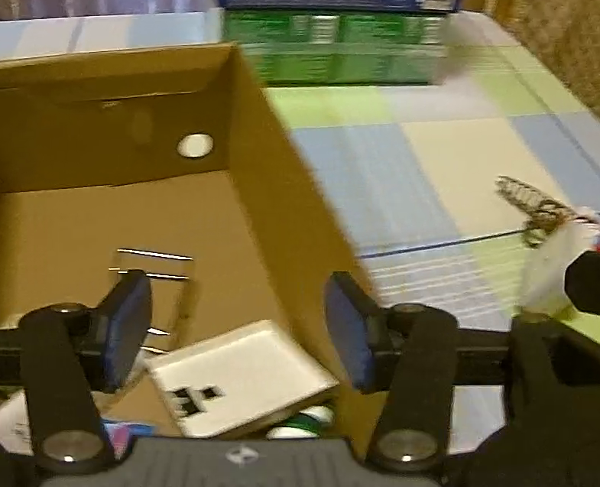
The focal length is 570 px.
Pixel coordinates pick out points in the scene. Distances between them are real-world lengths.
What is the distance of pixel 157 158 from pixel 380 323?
399 millimetres

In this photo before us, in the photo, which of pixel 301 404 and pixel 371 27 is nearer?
pixel 301 404

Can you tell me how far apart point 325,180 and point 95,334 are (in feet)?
1.432

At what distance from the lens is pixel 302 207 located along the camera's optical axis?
1.117 feet

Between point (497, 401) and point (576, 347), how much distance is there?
317 mm

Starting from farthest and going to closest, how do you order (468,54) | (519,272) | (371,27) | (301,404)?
(468,54), (371,27), (519,272), (301,404)

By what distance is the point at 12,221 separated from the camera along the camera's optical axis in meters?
0.429

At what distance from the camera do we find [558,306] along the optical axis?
1.358ft

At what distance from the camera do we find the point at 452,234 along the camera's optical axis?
0.496 m

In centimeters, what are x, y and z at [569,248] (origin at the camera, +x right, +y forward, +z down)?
(21.0, 41.0, 1.1)

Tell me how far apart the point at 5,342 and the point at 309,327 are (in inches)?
10.93

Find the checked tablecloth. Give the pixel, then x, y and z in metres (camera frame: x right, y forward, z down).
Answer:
[469,147], at (0.183, 0.589, -0.097)

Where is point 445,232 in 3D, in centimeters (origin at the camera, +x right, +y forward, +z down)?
(12.9, 49.5, -0.7)

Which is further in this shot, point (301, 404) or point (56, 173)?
point (56, 173)

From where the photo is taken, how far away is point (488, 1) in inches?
32.90

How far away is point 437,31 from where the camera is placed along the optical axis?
2.005 ft

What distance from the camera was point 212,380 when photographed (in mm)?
322

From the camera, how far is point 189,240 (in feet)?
1.471
